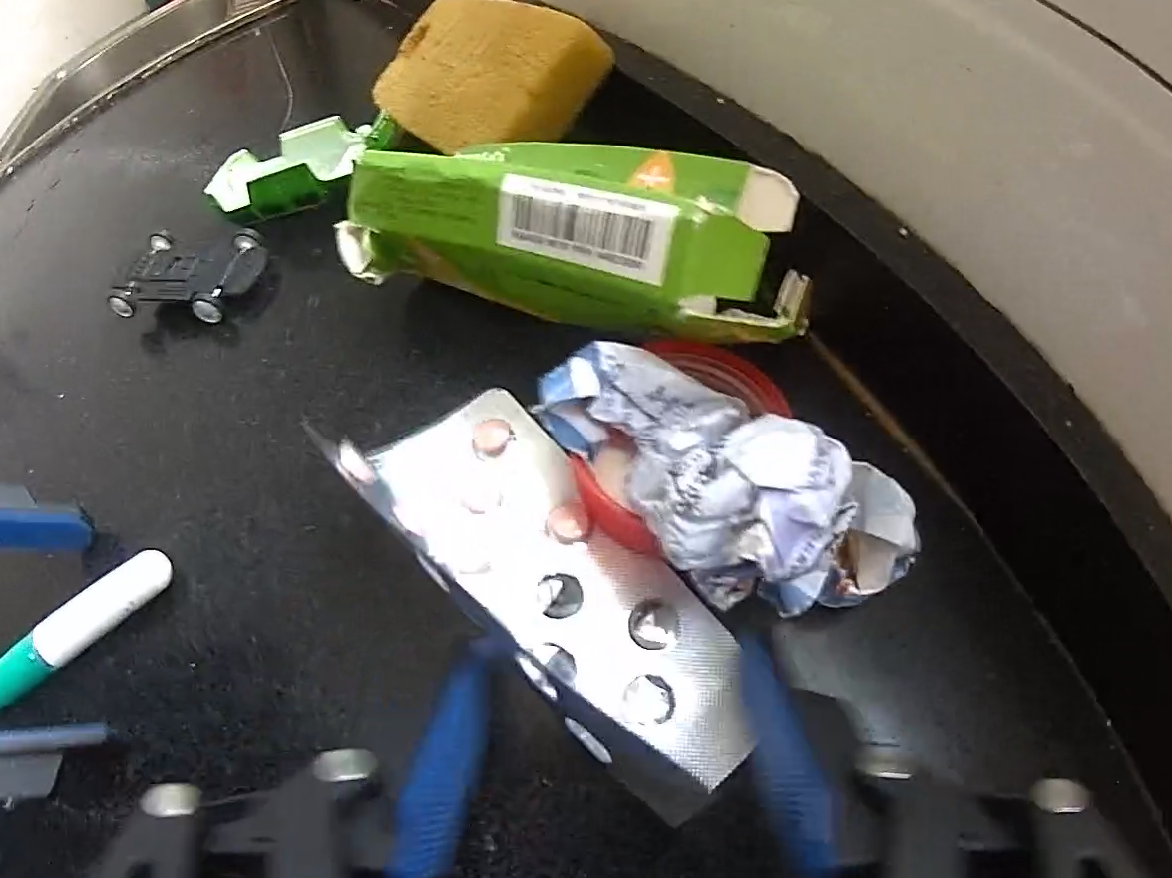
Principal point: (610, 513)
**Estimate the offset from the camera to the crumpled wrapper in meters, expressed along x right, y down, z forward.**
(0.021, -0.001, 0.101)

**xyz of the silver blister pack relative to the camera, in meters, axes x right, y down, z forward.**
(-0.014, 0.019, 0.134)

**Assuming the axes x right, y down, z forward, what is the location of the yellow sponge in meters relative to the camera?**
(-0.042, -0.140, 0.170)

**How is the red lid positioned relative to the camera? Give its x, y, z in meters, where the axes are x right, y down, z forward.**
(0.022, -0.029, 0.136)

